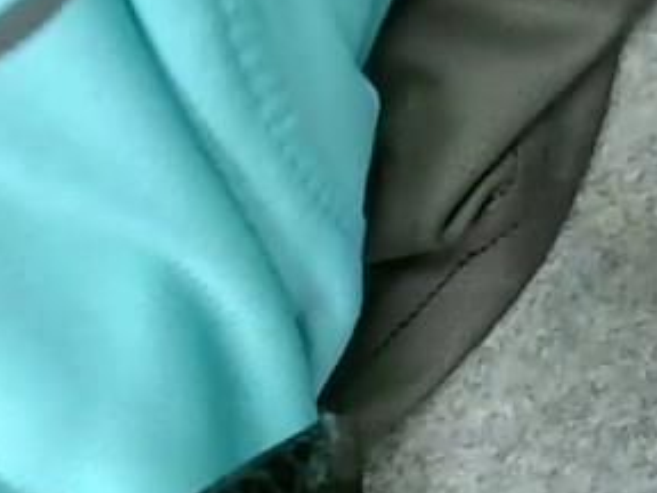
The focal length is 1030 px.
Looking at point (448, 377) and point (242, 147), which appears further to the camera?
point (448, 377)

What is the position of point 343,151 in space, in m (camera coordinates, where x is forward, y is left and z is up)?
(0.128, -0.002, 0.012)

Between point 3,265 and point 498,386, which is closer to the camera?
point 3,265

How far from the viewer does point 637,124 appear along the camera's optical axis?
0.536ft

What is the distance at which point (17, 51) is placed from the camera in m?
0.104

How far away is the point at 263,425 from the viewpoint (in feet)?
0.428

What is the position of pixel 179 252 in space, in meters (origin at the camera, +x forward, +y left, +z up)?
(0.119, 0.017, -0.001)

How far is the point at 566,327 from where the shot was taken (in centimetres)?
17.5

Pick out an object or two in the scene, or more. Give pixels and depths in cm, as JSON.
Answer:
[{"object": "teal shirt", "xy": [39, 199], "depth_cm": 11.2}]

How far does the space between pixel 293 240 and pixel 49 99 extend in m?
0.033

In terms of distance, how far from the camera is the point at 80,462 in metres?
0.123

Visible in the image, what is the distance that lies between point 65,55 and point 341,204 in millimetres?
39

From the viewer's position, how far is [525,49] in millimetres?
145

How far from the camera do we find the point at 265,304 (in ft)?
0.412

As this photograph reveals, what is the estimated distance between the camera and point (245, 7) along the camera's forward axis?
10.7 cm

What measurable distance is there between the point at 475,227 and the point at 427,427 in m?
0.041

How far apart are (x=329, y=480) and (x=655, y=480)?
0.089 metres
